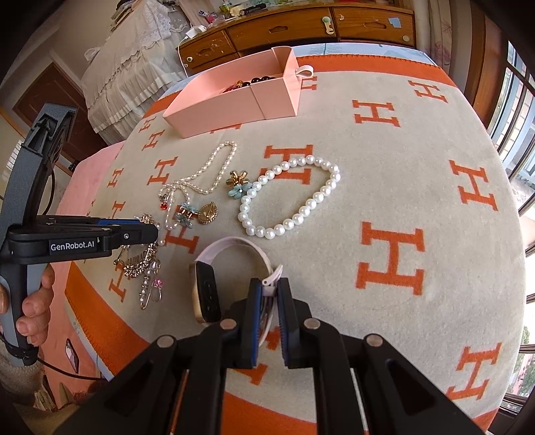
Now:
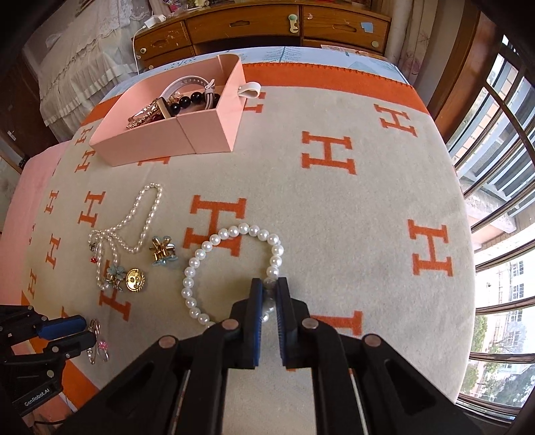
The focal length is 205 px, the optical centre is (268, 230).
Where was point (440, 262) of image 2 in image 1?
[484, 197]
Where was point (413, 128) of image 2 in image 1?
[444, 97]
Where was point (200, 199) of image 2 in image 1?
[272, 148]
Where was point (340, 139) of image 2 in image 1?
[384, 104]
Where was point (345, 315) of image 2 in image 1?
[408, 231]
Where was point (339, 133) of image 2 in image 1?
[382, 100]
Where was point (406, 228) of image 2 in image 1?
[449, 166]
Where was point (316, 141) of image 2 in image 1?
[364, 106]
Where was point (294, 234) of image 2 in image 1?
[356, 166]
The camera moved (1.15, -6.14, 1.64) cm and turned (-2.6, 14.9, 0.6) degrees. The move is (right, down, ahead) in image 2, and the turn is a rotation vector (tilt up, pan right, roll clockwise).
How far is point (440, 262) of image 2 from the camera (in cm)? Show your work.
Same point in image 1: (484, 197)
Lens distortion: too large to triangulate
Depth: about 12.0 cm
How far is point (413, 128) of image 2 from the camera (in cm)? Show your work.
Same point in image 1: (444, 97)
Lens distortion: too large to triangulate
Depth: about 16.8 cm
